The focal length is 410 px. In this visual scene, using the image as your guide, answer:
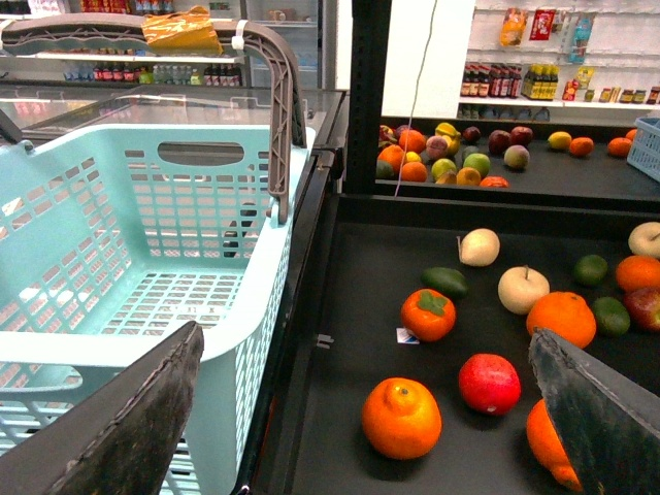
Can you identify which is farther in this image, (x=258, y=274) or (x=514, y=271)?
(x=514, y=271)

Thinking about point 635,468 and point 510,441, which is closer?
point 635,468

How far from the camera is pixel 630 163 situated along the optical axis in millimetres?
1463

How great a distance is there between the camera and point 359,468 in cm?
48.0

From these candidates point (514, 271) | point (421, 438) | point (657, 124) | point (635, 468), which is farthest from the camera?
point (657, 124)

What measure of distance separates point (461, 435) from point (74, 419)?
1.772 feet

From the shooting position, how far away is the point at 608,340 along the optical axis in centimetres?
68.0

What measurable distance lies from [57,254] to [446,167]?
3.517 ft

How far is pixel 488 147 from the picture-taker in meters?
1.583

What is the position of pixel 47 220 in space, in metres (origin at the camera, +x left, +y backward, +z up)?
(0.267, -0.387, 0.030)

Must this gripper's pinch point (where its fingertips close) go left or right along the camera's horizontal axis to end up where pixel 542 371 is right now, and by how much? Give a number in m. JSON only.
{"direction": "right", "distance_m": 0.042}

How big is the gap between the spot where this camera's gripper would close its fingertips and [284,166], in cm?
20.2

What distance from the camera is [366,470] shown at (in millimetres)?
478

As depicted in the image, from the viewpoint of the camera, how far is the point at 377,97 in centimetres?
90.8

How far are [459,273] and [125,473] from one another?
747mm

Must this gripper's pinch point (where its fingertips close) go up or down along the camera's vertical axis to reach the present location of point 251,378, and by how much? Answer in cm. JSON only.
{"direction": "down", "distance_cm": 6.6}

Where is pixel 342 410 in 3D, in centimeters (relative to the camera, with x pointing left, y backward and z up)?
(-1.8, -54.7, -21.2)

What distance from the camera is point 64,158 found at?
1.326ft

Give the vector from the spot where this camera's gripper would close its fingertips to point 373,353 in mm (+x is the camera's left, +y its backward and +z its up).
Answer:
(-61, -539, -137)

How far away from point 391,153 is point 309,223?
68.1cm

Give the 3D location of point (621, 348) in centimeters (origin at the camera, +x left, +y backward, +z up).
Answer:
(-47.7, -66.4, -15.8)

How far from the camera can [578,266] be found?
0.832 metres

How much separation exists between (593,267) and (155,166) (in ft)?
2.668

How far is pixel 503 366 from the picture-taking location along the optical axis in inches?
21.28

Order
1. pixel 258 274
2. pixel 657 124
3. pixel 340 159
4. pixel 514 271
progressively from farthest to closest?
pixel 657 124
pixel 340 159
pixel 514 271
pixel 258 274

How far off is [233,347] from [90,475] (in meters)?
0.122

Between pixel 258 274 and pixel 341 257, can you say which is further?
pixel 341 257
